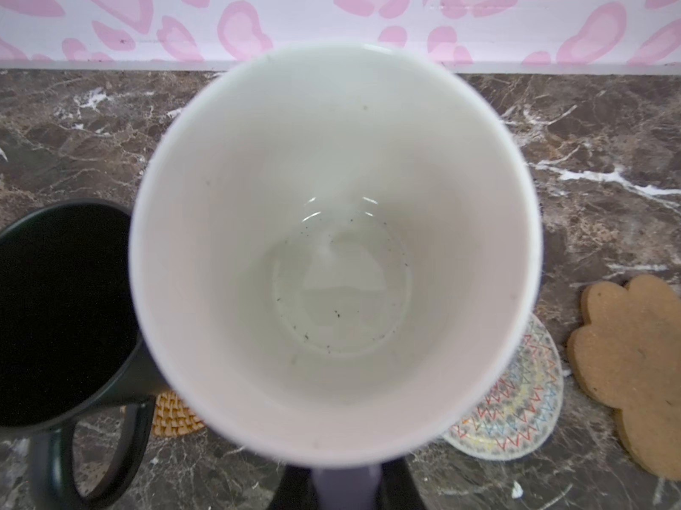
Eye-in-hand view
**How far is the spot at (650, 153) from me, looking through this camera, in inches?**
about 10.5 inches

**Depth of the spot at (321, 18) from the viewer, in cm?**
about 30.0 centimetres

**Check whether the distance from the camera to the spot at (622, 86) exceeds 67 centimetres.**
no

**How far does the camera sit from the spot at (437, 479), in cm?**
about 18.4 centimetres

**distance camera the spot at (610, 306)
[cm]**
about 21.2 centimetres

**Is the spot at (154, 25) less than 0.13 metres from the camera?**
no

